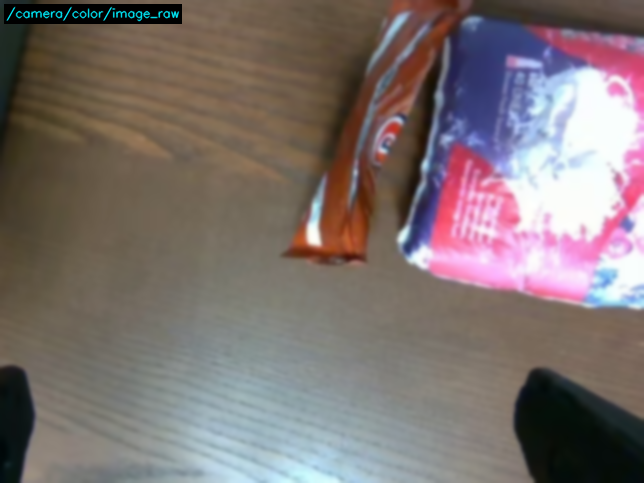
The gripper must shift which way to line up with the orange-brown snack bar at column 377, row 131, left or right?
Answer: right
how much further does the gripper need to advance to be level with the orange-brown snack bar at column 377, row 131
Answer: ~21.3 centimetres
